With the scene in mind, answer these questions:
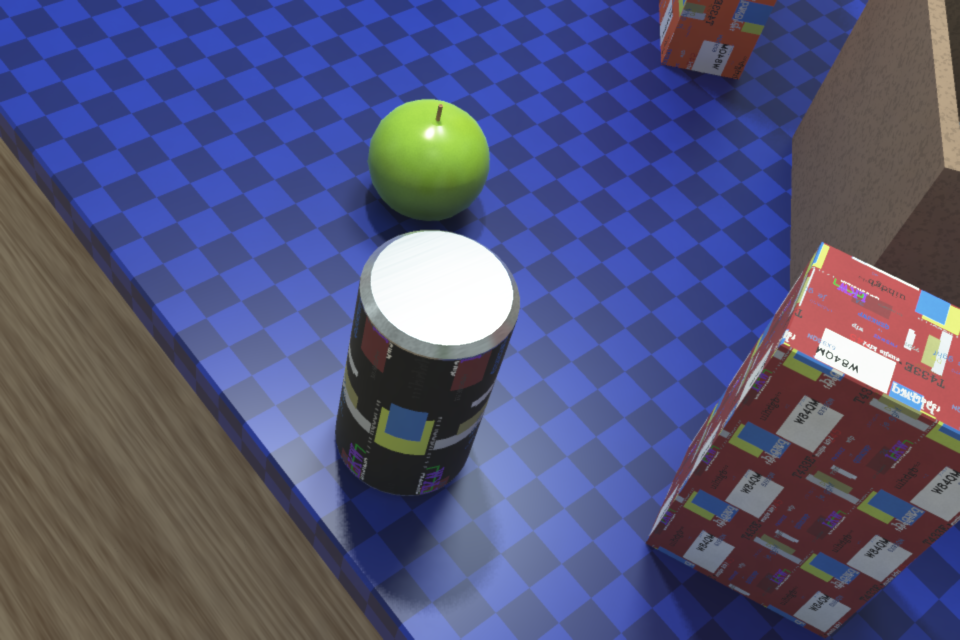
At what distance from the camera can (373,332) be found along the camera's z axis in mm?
458

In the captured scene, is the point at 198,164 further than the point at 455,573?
Yes

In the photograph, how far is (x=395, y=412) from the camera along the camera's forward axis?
48.6 cm

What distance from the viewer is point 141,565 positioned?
1.194m

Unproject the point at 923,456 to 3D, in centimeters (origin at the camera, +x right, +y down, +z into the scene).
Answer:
(16.5, 5.1, 43.0)

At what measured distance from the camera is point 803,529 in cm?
49.2

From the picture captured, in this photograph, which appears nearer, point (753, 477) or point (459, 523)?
point (753, 477)

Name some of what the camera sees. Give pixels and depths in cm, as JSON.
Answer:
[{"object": "can", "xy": [422, 359], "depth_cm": 45.2}]

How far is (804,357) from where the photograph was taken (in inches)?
16.61

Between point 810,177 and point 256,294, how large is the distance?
0.333 metres

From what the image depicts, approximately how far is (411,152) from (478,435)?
0.499 feet

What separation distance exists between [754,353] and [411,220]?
22.8cm

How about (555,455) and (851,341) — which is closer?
(851,341)

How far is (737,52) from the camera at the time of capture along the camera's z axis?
759 mm

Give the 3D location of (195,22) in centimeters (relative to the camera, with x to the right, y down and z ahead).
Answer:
(-17.5, -18.3, 71.2)

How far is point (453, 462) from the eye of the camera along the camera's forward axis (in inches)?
20.91

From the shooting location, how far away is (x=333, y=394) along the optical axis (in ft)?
1.874

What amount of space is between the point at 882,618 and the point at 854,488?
12.9 centimetres
